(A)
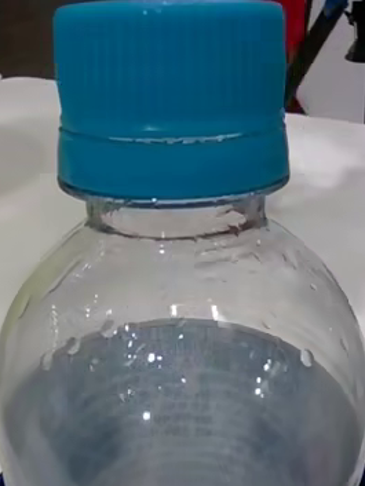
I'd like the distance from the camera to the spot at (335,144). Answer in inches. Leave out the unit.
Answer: 26.9
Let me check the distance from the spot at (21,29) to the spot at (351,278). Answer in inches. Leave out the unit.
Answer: 159.6
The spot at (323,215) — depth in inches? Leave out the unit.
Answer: 20.1
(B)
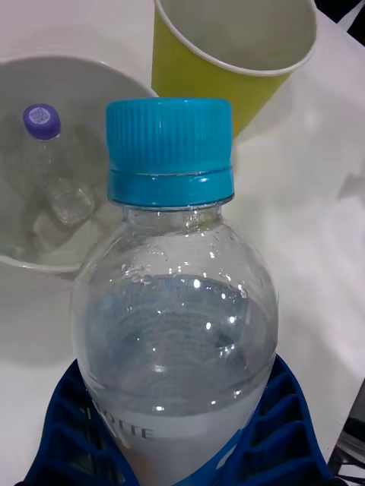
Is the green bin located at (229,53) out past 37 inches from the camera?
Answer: no
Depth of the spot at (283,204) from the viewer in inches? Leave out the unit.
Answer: 21.7
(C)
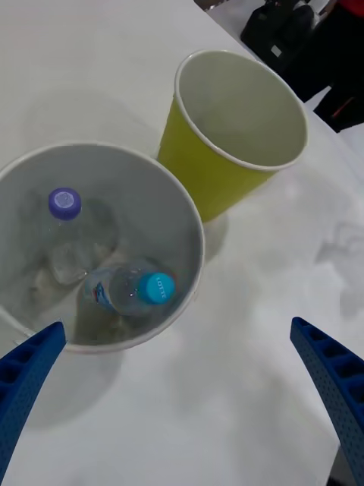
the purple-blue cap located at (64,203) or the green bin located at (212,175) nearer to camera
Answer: purple-blue cap
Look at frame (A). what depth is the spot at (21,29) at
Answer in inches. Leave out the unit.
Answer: 155.1
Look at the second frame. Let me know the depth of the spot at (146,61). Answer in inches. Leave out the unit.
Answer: 22.7
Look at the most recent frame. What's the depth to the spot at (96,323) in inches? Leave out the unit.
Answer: 17.5
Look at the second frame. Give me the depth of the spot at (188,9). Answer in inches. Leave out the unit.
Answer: 16.6
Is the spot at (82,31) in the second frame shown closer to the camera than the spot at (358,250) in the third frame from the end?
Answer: no
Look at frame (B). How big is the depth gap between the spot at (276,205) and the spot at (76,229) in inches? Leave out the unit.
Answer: 3.8
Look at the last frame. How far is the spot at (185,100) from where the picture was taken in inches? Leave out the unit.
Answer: 18.0
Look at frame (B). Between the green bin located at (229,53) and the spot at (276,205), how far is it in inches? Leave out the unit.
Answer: 10.5
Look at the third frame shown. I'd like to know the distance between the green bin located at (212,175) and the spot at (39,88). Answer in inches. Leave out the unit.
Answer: 16.5
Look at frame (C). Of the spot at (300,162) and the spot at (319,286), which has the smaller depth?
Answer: spot at (319,286)
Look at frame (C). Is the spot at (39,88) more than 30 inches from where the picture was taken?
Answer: no
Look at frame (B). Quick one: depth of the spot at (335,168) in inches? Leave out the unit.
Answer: 23.7
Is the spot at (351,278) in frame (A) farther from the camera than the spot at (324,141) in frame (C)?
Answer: no
